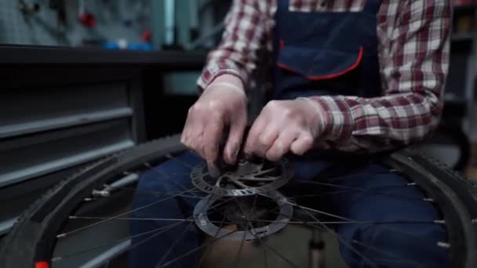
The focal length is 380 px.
line length the chest pocket located at <318, 61> to the disc brake rotor located at <244, 179> (inches) = 14
the disc brake rotor located at <244, 179> or the chest pocket located at <318, 61> farther away = chest pocket
the spoke located at <355, 222> observed depth (inches) = 22
pixel <253, 165> depth estimate (inches) = 25
depth at the shirt cuff located at <336, 120> (inches) = 24
pixel <311, 160> observed depth (inches) = 29
